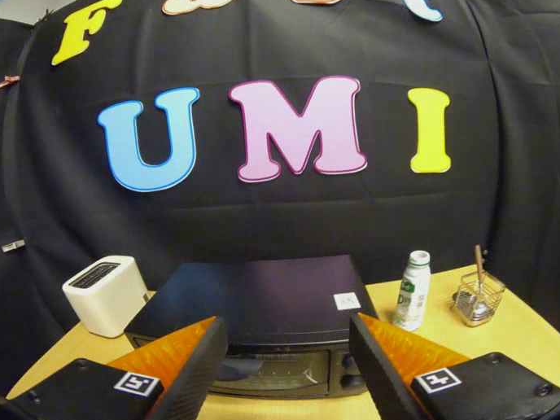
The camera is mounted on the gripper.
Query: If you measured straight from the green label near <411, 287> to the black toaster oven near <260, 304> with a ruler, what would you get? Answer in centimeters. Round it. Return JSON.
Result: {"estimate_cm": 28}
Query: Find the real distance, not the image one, between the white pop-up toaster near <105, 294> and point <288, 55>. Answer in centimeters. Round it. Return JSON.
Result: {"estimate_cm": 83}
Query: For this image, determine the depth of the green label near <411, 287>. Answer in centimeters. Round it. Return JSON.
Result: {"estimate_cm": 42}
Query: How far does the camera sit from point <288, 55>? Answer in centimeters. Round it. Return JSON.
Result: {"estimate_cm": 64}
Query: Length of the straight line joining point <297, 231> and point <279, 43>? Answer in centimeters. Round it. Return JSON.
Result: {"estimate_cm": 63}
Query: Work out which of the black toaster oven near <260, 304> and the white pop-up toaster near <105, 294> is closer to the camera. Return JSON.
Result: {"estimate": "black toaster oven"}
Query: Measure point <427, 33> to point <231, 84>, straight line. Answer in centimeters. Round it. Return JSON.
Result: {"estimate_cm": 72}
Query: How far does point <330, 159> sit from point <383, 95>? Answer in centimeters. Round it. Return JSON.
Result: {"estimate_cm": 28}
